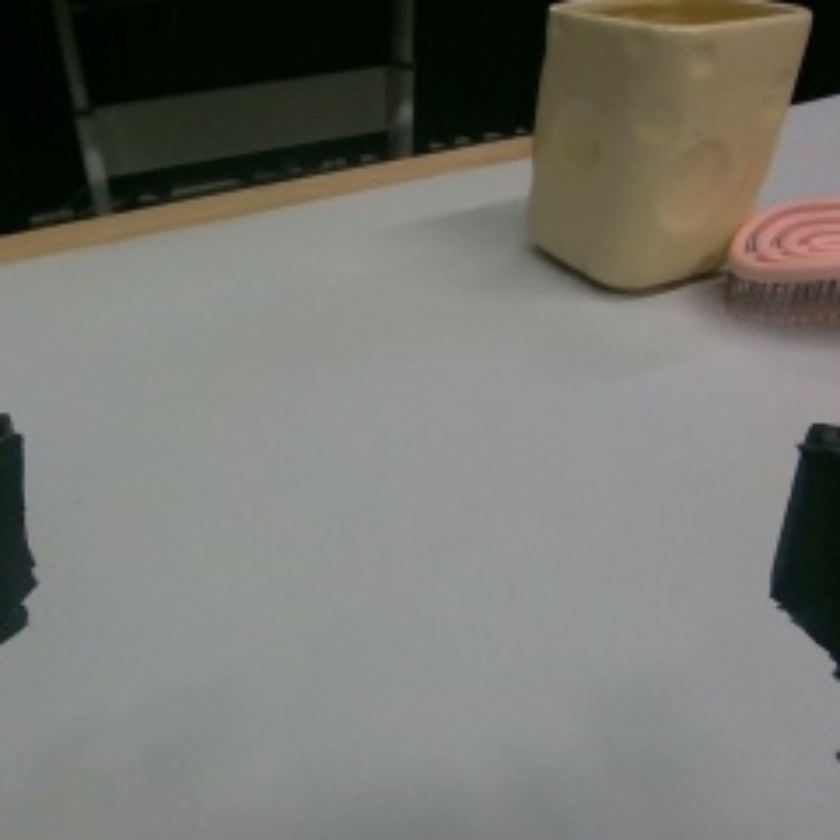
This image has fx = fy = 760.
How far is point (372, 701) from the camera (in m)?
0.182
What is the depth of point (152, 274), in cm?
38.1
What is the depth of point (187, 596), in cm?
21.1
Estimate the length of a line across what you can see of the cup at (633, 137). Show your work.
Real size ≈ 9.7 cm
Endpoints: (538, 126), (771, 154)
Apparent size = √((771 - 538)² + (154 - 126)²) = 235 px
